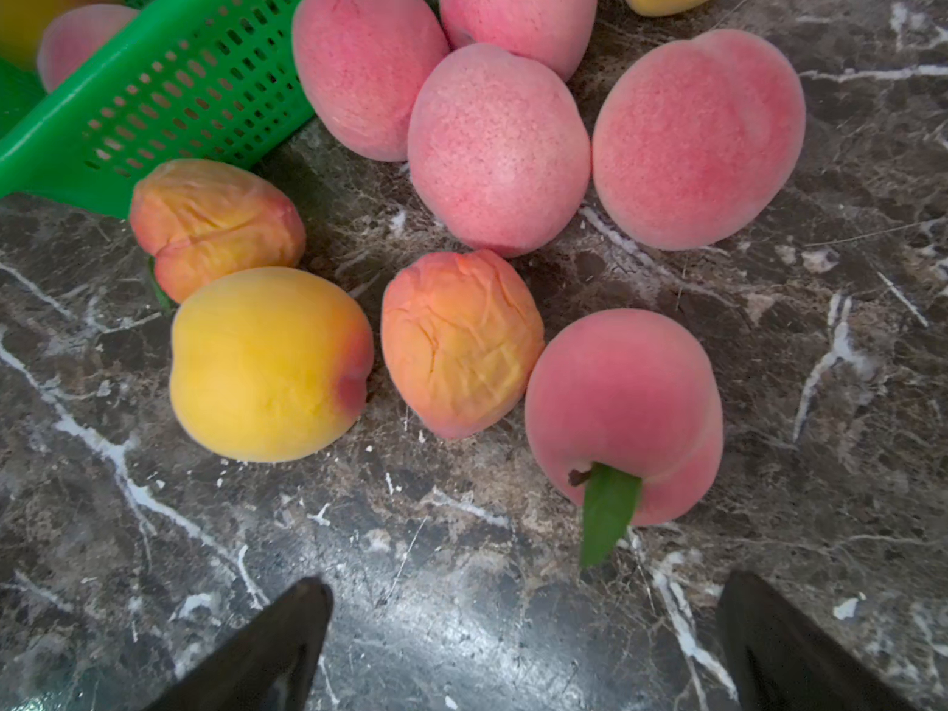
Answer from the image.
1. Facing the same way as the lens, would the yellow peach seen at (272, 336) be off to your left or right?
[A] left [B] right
A
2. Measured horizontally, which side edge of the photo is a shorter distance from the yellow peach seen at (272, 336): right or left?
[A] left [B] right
A
